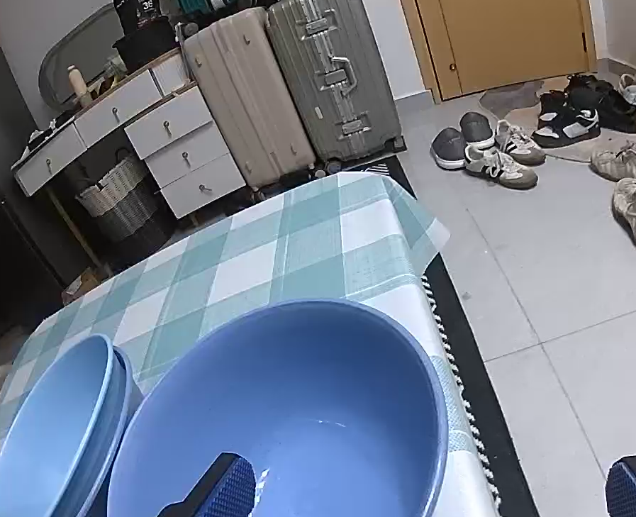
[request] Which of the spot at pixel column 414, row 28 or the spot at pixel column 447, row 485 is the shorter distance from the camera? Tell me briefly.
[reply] The spot at pixel column 447, row 485 is nearer.
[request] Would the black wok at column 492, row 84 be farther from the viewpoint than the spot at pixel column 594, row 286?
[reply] I don't see any black wok in this image.
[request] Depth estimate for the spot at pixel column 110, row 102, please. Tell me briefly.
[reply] About 147.7 cm.
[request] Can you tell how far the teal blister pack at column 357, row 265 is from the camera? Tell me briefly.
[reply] I'd need a view that shows the teal blister pack, and this one doesn't.
